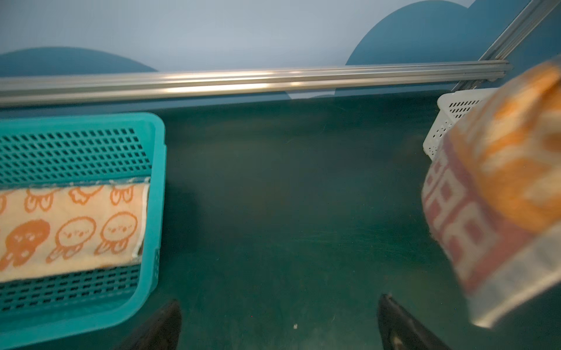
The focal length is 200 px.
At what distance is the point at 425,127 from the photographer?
0.485 metres

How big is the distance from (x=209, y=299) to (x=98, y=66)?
44.5 centimetres

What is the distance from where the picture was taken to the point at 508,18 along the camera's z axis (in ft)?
1.460

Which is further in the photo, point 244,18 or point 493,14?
point 493,14

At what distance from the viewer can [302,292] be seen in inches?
11.64

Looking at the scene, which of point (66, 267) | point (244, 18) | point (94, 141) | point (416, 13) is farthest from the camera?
point (416, 13)

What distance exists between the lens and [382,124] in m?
0.475

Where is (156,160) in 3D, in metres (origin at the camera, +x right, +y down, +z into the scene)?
(-0.158, -0.025, 0.254)

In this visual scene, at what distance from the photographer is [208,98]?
1.467 ft

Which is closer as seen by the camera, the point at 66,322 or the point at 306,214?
the point at 66,322

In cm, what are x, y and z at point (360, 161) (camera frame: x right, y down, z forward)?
(17.6, -4.0, 41.7)

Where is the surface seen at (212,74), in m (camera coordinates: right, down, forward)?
(-0.135, -0.206, 0.402)

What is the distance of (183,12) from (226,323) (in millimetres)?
462

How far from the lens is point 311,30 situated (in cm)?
39.7

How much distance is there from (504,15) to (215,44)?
0.636 metres

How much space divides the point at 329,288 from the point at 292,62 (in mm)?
435

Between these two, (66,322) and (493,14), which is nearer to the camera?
(66,322)

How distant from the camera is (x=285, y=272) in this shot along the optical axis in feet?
1.001

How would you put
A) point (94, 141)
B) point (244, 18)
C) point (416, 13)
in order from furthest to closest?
point (416, 13), point (244, 18), point (94, 141)

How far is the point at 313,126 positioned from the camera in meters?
0.447

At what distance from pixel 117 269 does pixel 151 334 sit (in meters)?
0.293

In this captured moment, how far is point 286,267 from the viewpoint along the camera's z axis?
0.309 metres

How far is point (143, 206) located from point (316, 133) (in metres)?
0.348
